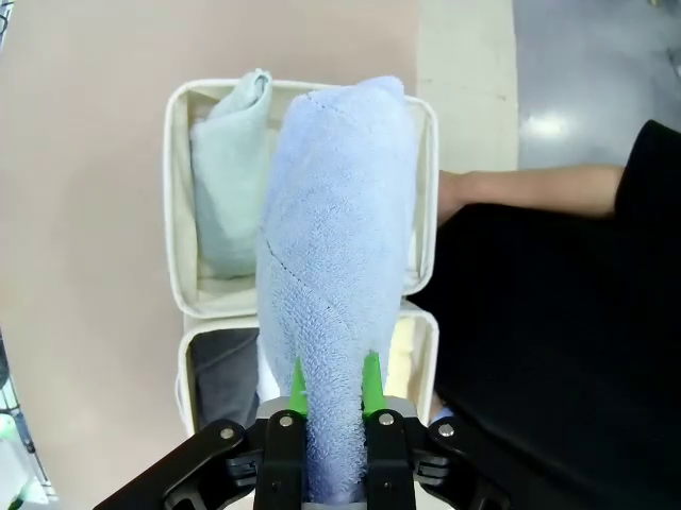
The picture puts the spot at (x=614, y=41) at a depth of 57 in.
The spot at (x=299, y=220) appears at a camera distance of 5 in.
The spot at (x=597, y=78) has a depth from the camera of 58 in.
